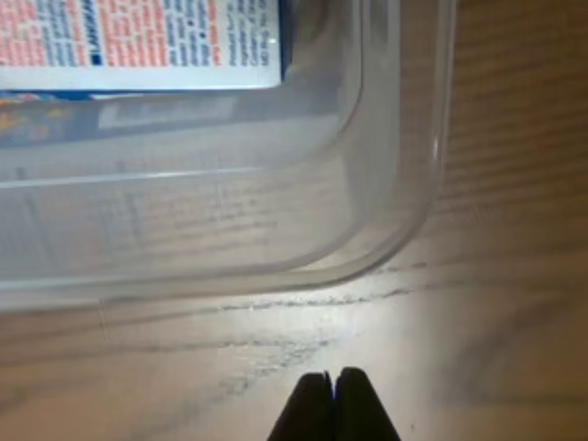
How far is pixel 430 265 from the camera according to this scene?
20.2 centimetres

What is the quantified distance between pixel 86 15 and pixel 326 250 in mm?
102

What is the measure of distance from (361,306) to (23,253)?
0.114 metres

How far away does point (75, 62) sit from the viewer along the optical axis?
0.144m

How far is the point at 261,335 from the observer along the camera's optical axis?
0.217m

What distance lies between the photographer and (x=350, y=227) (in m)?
0.196

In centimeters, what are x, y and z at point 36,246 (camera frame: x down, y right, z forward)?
(0.8, -8.4, 20.3)

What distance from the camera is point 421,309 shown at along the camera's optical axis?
8.26 inches

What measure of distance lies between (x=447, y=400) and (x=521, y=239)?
72 mm

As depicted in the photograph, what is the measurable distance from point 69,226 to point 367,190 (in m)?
0.096

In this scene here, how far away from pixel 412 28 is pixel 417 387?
0.131 meters

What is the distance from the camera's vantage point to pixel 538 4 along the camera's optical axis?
163 millimetres

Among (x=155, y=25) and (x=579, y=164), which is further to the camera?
(x=579, y=164)

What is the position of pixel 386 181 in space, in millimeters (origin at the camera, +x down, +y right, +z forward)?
(-12, 29, 188)

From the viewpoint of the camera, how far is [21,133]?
0.184 metres

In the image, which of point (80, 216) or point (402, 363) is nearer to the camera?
point (80, 216)

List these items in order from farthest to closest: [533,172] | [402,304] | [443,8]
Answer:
[402,304]
[533,172]
[443,8]

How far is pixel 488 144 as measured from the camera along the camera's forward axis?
18.2 centimetres

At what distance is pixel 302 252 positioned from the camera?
20.1cm

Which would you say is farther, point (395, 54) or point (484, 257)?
point (484, 257)

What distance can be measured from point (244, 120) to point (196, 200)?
0.102ft

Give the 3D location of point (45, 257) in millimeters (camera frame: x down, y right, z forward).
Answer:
(12, -81, 204)

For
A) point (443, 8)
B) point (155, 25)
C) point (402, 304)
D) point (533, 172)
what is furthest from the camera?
point (402, 304)
